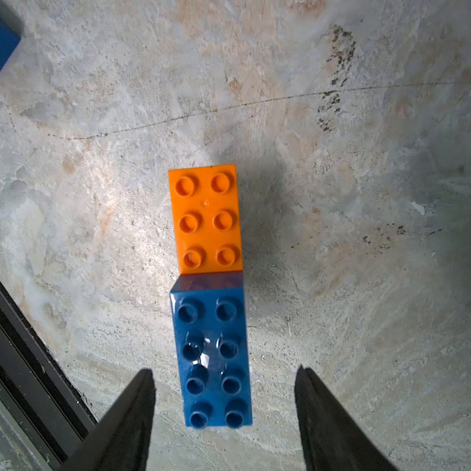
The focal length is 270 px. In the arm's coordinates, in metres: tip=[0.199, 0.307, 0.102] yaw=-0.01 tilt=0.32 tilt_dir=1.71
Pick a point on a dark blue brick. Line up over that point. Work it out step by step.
Dark blue brick: pixel (208, 305)
Going straight down, the gripper lands at: (220, 355)
Gap right in the picture ≈ -0.005 m
Gap up in the picture ≈ 0.020 m
Picture right, in the arm's axes = (cos(yaw), sin(yaw)) = (cos(-0.01), sin(-0.01)) = (1.000, -0.010)
Picture up, in the arm's axes = (-sin(yaw), cos(yaw)) = (0.010, 1.000)
Move = gap right · picture right + gap up · picture up = -0.005 · (1.000, -0.010) + 0.020 · (0.010, 1.000) = (-0.005, 0.020) m
New position = tip + move = (0.199, 0.307) + (-0.005, 0.020) = (0.194, 0.327) m
Length of the move = √((-0.005)² + 0.020²) = 0.021 m
Lined up before the move (within 0.02 m)? 0.021 ≥ 0.02, so no
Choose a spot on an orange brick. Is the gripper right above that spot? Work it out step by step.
Orange brick: pixel (205, 187)
Going straight down, the gripper lands at: (220, 355)
Gap right in the picture ≈ -0.009 m
Gap up in the picture ≈ 0.066 m
Picture right, in the arm's axes = (cos(yaw), sin(yaw)) = (cos(-0.01), sin(-0.01)) = (1.000, -0.010)
Picture up, in the arm's axes = (-sin(yaw), cos(yaw)) = (0.010, 1.000)
Move = gap right · picture right + gap up · picture up = -0.009 · (1.000, -0.010) + 0.066 · (0.010, 1.000) = (-0.008, 0.066) m
New position = tip + move = (0.199, 0.307) + (-0.008, 0.066) = (0.191, 0.373) m
Length of the move = √((-0.008)² + 0.066²) = 0.066 m
Lined up (within 0.02 m)? 0.066 ≥ 0.02, so no
